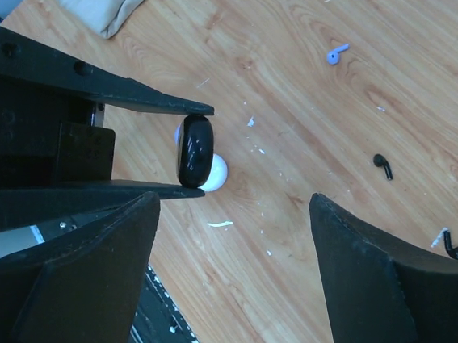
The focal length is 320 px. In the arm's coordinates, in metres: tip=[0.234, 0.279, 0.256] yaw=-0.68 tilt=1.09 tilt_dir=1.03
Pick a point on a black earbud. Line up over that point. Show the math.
Black earbud: pixel (456, 253)
Where the gripper would land: (292, 216)
Error right in the image ≈ 0.169 m
Error up in the image ≈ -0.038 m
Image right, in the arm's axes = (cos(yaw), sin(yaw)) = (cos(-0.68), sin(-0.68)) = (0.778, -0.629)
Image up, in the arm's axes = (-sin(yaw), cos(yaw)) = (0.629, 0.778)
Move = error right × image right + error up × image up = 0.169 × (0.778, -0.629) + (-0.038) × (0.629, 0.778) = (0.108, -0.136) m
New position = tip + move = (0.234, 0.279) + (0.108, -0.136) = (0.342, 0.143) m
Length of the move = √(0.108² + (-0.136)²) = 0.174 m
Lined up already (within 0.02 m)? 0.174 ≥ 0.02, so no
